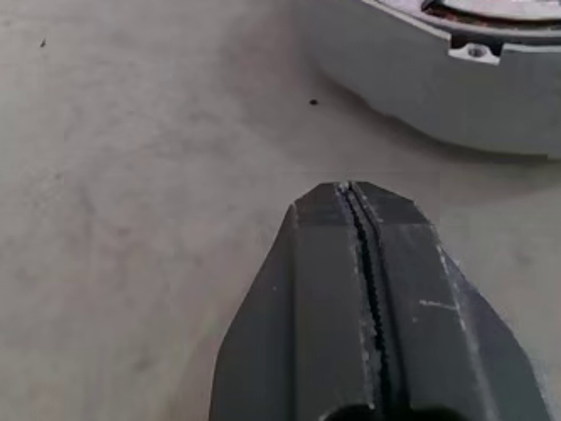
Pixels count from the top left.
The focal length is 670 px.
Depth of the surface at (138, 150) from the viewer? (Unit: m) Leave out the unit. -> 0.115
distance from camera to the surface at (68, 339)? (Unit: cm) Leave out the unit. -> 9.4
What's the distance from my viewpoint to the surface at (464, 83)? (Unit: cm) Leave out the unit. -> 9.8
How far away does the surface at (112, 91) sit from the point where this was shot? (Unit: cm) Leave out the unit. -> 12.5
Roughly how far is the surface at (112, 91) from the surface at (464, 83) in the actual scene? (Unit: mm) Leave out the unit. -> 65
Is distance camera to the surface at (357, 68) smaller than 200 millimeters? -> Yep.
